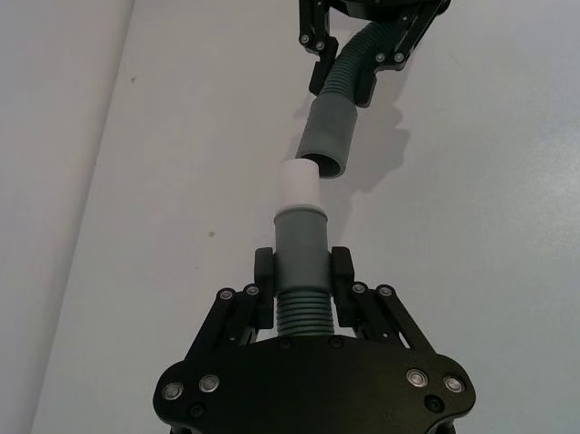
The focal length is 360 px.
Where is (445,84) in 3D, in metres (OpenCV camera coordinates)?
(0.097, -0.083, 0.224)

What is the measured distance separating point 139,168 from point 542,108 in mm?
327

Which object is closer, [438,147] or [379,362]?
[379,362]

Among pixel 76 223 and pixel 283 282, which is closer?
pixel 283 282

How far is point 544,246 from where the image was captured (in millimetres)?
176

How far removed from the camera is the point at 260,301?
0.13 metres

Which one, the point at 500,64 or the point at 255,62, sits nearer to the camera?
the point at 500,64

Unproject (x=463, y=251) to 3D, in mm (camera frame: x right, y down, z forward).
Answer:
(92, 18, 189)

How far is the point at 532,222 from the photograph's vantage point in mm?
183

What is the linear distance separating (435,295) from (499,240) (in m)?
0.04

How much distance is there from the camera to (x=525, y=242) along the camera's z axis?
7.07 inches

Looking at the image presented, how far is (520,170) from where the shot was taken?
0.20 metres

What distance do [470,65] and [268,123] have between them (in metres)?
0.15

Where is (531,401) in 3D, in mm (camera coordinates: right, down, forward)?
(109, 84, 161)

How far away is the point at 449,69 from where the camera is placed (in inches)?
8.85

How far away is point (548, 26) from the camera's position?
20.4 centimetres

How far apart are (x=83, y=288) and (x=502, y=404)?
0.33m

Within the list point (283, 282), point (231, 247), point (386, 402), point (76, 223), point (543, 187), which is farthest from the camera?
point (76, 223)

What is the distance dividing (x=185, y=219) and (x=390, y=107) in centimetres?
18.8

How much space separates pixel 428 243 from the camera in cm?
19.8

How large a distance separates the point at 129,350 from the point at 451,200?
25.8 centimetres

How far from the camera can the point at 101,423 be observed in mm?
266

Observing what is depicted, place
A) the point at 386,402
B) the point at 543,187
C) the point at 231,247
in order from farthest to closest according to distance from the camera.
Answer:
1. the point at 231,247
2. the point at 543,187
3. the point at 386,402
